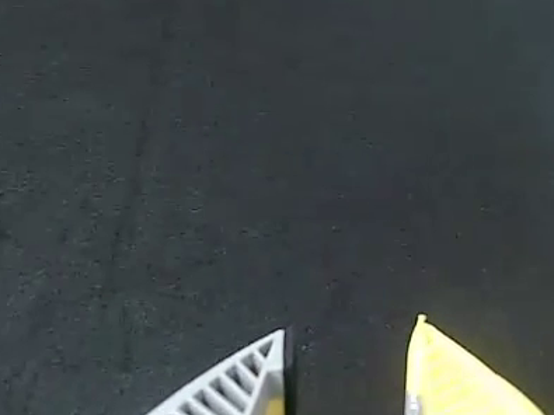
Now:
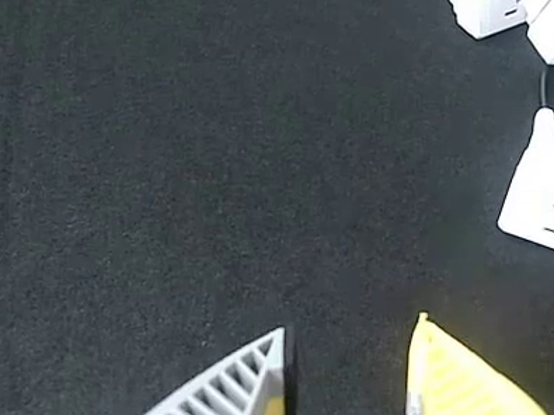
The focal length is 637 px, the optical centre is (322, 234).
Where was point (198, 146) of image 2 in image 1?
[320, 160]
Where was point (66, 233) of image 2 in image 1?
[189, 218]
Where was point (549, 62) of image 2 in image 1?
out of view
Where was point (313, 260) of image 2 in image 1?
[417, 290]
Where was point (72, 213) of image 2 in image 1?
[197, 200]
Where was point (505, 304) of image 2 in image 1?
out of view
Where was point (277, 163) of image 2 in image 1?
[393, 190]
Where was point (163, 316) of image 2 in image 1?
[270, 314]
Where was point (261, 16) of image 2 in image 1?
[394, 46]
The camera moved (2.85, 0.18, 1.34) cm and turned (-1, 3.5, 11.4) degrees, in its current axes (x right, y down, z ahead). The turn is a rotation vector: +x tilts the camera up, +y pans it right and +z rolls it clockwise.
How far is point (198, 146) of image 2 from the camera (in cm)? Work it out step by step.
Same point in image 1: (320, 160)
Lens distortion: small
With the camera's turn undone = (320, 160) rotated by (1, -3.5, -11.4) degrees = (265, 154)
Disparity in x = 265 - 198 = 67 px
Pixels from centre = 265 - 322 = -57 px
Depth = (focal length · move right - pixels from centre · move ahead) / disparity = (637 · 2.85 - (-57) · 1.34) / 67 = (1815.45 - (-76.38)) / 67 = 1891.83 / 67 = 28.2 cm
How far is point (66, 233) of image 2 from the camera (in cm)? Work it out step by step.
Same point in image 1: (189, 218)
Lens distortion: small
With the camera's turn undone = (189, 218) rotated by (1, -3.5, -11.4) degrees = (146, 238)
Disparity in x = 146 - 66 = 80 px
Pixels from centre = 146 - 322 = -176 px
Depth = (focal length · move right - pixels from centre · move ahead) / disparity = (637 · 2.85 - (-176) · 1.34) / 80 = (1815.45 - (-235.84)) / 80 = 2051.29 / 80 = 25.6 cm
